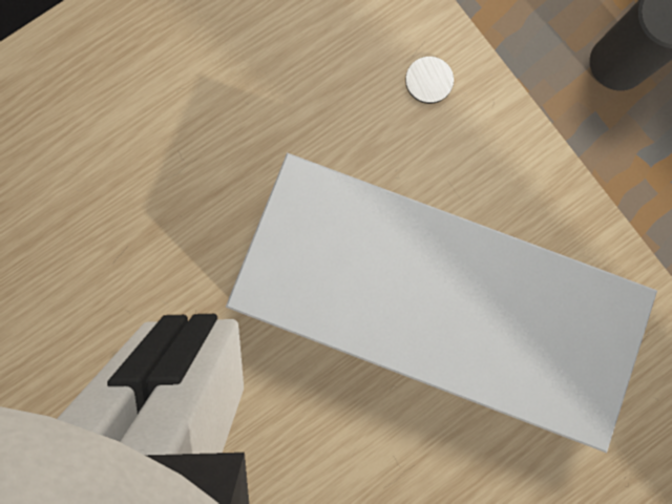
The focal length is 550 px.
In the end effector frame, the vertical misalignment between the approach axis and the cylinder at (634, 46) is 8.5 centimetres up.
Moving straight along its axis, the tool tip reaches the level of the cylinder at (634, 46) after 11.6 centimetres.
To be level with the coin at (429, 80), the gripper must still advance 14.5 centimetres.
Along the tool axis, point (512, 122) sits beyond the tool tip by 14.0 centimetres.
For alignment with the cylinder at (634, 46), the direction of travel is right.
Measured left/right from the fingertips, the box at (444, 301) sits 7.8 centimetres right.
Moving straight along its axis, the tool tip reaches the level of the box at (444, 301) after 8.0 centimetres.
